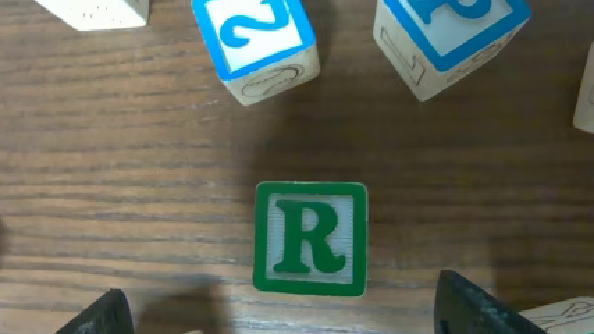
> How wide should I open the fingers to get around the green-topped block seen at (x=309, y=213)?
1.2in
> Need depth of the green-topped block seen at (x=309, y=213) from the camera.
4.7in
